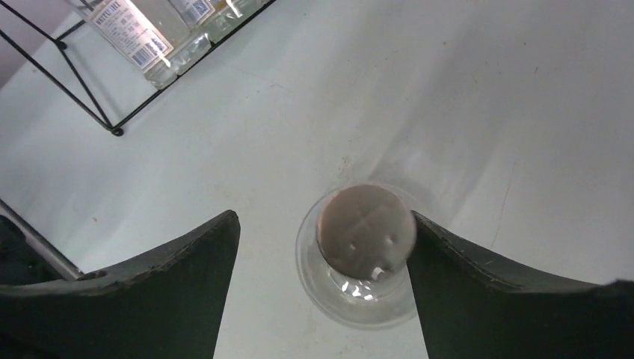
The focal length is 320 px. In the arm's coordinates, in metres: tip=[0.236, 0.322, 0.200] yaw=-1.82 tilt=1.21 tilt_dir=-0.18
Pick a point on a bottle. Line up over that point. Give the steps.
Bottle: at (141, 26)
Going straight down, the gripper lands at: (352, 256)
Offset right in the picture: about -0.195 m
Offset up in the picture: about 0.220 m
Picture right, in the arm's axes = (cos(yaw), sin(yaw)) = (cos(-1.82), sin(-1.82)) = (-0.247, -0.969)
Picture up, in the arm's axes = (-sin(yaw), cos(yaw)) = (0.969, -0.247)
Move = offset right * picture right + offset up * picture up = -0.195 * (-0.247, -0.969) + 0.220 * (0.969, -0.247) = (0.261, 0.135) m
Target = tip + move = (0.236, 0.322) + (0.261, 0.135) = (0.497, 0.457) m
Distance to move = sqrt(0.261^2 + 0.135^2) = 0.294 m
Lined up before moving (within 0.02 m)? 0.294 >= 0.02, so no
